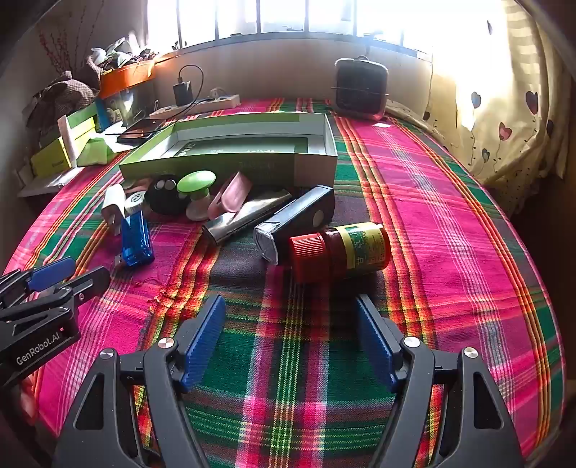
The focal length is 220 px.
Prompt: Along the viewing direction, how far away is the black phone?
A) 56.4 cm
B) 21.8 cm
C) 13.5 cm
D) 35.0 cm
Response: D)

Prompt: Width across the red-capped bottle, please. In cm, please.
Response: 2.8 cm

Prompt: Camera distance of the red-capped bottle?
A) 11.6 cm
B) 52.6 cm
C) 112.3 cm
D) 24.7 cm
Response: A)

